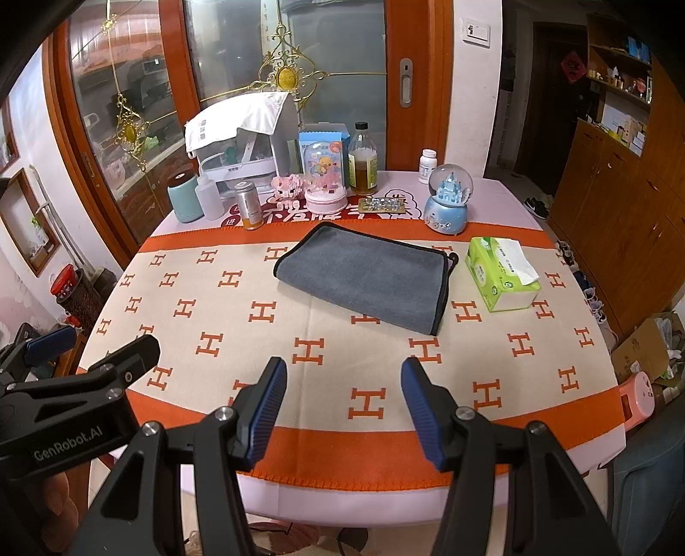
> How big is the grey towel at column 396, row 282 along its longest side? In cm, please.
29.9 cm
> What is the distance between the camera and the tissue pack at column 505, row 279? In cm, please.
37.4 cm
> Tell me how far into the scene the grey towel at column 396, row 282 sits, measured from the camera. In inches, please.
17.7 in
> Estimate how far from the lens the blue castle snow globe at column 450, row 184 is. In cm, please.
48.4 cm
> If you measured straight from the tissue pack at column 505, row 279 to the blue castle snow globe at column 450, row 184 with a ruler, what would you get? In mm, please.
237 mm
